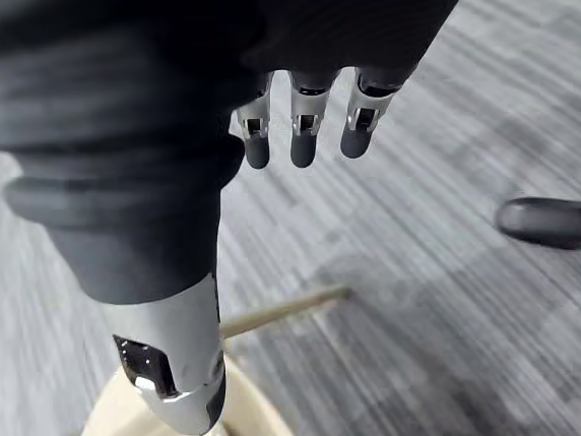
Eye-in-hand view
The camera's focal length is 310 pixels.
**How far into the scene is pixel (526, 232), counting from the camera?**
50.4 cm

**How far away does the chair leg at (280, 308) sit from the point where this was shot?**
63.6 cm

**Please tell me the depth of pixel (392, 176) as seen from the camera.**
63.4 cm

